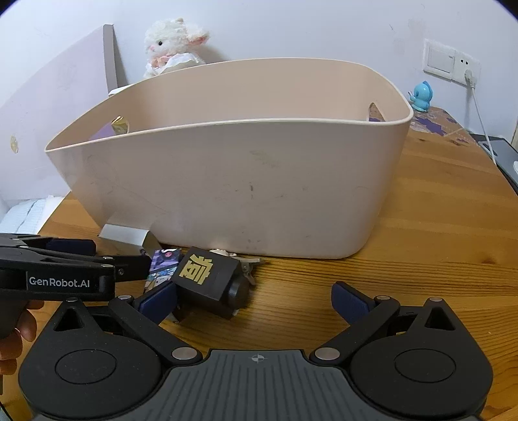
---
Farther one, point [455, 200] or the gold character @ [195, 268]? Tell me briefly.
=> Probably point [455, 200].
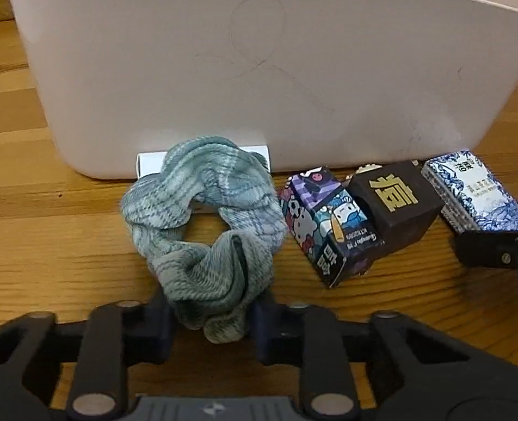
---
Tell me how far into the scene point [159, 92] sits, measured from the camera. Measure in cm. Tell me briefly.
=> Its depth is about 14.6 cm.
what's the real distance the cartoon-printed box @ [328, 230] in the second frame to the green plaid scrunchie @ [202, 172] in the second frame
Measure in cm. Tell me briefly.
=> My estimate is 6.1 cm.
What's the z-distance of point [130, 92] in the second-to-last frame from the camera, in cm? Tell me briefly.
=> Estimated at 24.4 cm.
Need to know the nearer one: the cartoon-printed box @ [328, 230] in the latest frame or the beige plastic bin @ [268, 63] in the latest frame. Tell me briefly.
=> Should be the beige plastic bin.
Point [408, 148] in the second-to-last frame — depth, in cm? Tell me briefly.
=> It's about 28.3 cm away.
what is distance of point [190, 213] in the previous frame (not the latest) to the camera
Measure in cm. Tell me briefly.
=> Close to 14.6 cm.
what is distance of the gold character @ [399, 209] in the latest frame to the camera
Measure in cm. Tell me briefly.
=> The gold character @ [399, 209] in the latest frame sits about 17.3 cm away.
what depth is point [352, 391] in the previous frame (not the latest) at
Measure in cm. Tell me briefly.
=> Roughly 4.2 cm.
